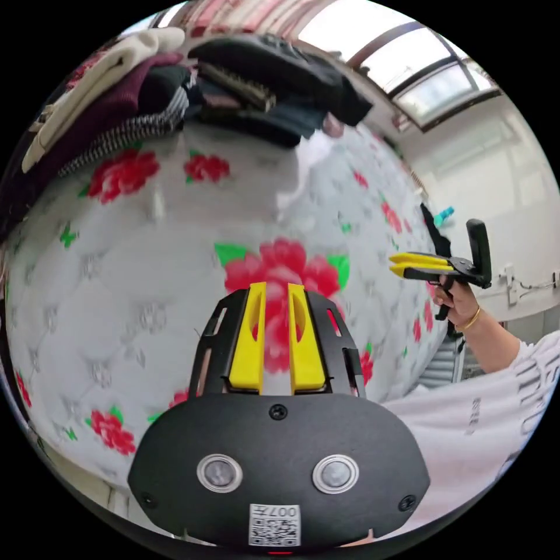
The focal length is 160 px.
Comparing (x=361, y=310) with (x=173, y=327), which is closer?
(x=173, y=327)

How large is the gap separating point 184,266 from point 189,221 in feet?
0.242

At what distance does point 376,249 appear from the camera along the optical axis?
0.427m

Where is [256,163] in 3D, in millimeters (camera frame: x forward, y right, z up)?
(311, -58, 271)

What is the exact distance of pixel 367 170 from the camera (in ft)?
1.952

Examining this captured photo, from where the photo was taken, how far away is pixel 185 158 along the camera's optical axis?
9.40 inches

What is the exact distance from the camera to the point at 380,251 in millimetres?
434

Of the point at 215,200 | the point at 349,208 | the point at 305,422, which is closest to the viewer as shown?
the point at 305,422

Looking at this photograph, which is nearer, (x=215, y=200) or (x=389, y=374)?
(x=215, y=200)

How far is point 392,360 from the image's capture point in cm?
36.2

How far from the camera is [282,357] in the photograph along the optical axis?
0.237 meters

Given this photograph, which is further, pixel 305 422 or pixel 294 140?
pixel 294 140

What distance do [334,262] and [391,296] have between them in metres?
0.231

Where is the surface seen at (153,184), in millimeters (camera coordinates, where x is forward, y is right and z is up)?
(203, -229, 176)

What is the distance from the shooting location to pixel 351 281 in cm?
34.2

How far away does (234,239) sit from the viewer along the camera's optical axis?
9.83 inches

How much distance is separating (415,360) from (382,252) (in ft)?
1.358

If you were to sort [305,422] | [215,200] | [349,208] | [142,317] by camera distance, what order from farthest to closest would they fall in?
[349,208] > [215,200] > [142,317] > [305,422]

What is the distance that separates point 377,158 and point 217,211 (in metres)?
1.154

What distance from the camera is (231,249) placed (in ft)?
0.799

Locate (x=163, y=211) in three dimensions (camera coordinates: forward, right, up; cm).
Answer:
(20.6, -19.1, 11.5)

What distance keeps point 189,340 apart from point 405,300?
0.595 m

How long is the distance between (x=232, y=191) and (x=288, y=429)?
0.330 meters
